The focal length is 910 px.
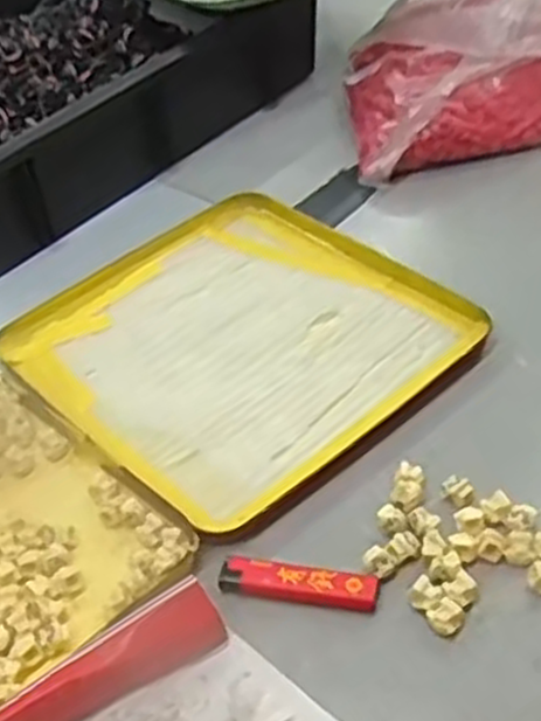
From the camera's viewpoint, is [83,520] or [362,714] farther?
[83,520]

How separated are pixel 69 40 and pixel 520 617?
558mm

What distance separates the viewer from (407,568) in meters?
0.447

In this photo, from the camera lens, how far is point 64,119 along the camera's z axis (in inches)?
27.07

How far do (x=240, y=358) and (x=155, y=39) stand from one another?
1.105 feet

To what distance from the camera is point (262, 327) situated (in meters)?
0.601

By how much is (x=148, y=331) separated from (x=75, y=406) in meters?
0.086

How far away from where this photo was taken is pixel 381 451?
0.519 m

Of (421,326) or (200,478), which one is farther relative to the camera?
(421,326)

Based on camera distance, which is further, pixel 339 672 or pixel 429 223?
pixel 429 223

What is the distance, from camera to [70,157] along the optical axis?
27.08 inches

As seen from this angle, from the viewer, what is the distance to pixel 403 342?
0.574 meters

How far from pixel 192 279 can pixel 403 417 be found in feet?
0.624

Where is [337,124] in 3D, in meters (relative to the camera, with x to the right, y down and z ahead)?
(0.055, -0.194, 0.785)

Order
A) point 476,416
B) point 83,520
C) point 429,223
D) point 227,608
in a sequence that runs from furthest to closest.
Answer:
point 429,223 > point 476,416 > point 83,520 > point 227,608

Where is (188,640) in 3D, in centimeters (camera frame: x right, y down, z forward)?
(-3.9, 13.3, 41.8)

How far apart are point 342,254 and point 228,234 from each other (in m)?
0.088

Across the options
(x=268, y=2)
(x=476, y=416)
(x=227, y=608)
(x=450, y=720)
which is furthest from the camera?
(x=268, y=2)

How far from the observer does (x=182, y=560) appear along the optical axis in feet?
1.481

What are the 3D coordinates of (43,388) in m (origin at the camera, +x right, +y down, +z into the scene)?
(-0.140, 0.018, 0.558)

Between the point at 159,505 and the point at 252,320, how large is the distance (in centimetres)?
17.0

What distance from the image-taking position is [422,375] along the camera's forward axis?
557 mm

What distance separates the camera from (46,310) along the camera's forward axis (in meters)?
0.637
